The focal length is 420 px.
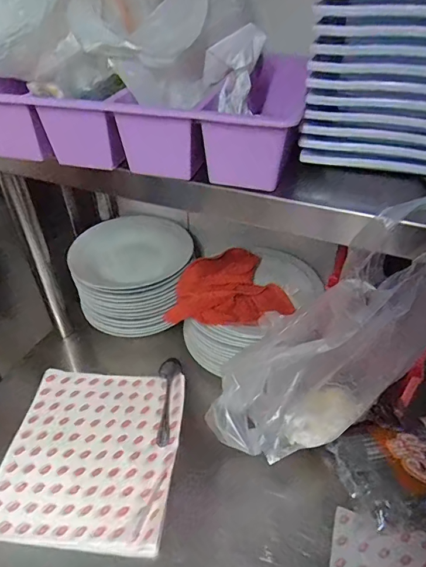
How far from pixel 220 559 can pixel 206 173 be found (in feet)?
1.58

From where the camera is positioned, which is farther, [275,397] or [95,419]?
[95,419]

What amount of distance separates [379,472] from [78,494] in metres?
0.42

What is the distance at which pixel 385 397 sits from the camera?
0.60 m

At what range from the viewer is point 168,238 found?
86.3 cm

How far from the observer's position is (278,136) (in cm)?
39.6

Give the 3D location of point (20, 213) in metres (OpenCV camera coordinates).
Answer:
(-0.301, -0.109, 0.655)

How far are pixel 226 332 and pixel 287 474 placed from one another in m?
0.23

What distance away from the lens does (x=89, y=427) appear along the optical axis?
67.7 cm

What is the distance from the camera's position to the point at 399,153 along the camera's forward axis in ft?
1.39

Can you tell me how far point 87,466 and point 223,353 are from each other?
26.6 cm

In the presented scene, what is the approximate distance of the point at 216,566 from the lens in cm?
53.2

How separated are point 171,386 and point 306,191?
41.6 cm

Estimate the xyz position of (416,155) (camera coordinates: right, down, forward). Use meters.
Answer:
(0.203, -0.127, 0.418)

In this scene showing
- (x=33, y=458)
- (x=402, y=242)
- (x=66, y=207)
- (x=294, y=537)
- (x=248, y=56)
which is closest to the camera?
(x=402, y=242)

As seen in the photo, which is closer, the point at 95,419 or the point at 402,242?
the point at 402,242

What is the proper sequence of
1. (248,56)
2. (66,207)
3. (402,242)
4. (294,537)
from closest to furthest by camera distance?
(402,242) → (248,56) → (294,537) → (66,207)

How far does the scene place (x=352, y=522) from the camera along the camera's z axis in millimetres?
556

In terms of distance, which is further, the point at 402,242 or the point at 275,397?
the point at 275,397

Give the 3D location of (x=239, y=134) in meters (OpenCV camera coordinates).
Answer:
(0.025, -0.146, 0.408)

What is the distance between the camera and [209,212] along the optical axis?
2.610ft

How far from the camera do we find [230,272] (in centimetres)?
68.0

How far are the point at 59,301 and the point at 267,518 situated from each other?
501 mm
